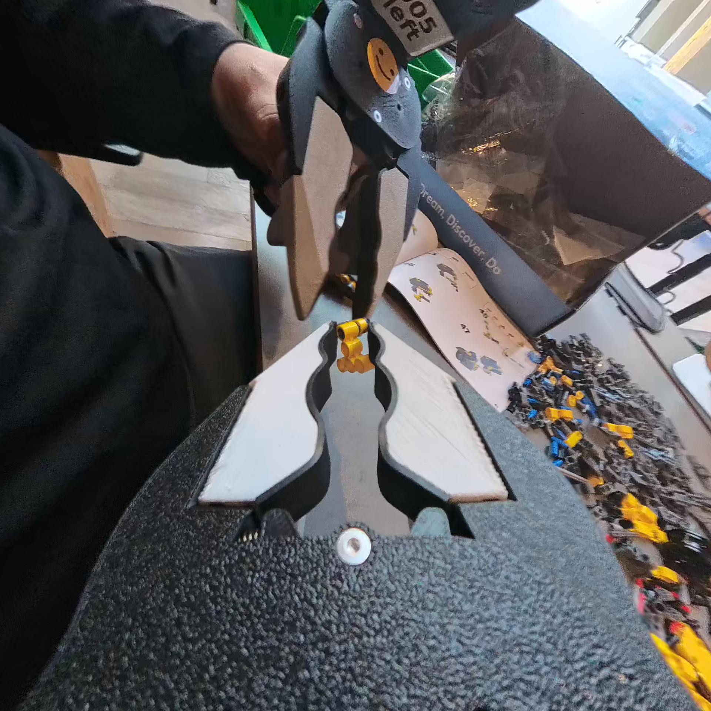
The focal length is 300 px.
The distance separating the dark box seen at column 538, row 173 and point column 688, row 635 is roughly 18.1 inches.
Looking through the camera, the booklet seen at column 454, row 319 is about 12.2 inches away.
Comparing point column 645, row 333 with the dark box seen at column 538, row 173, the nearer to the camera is the dark box seen at column 538, row 173.
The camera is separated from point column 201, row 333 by 11.3 inches.
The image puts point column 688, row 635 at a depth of 8.8 inches.
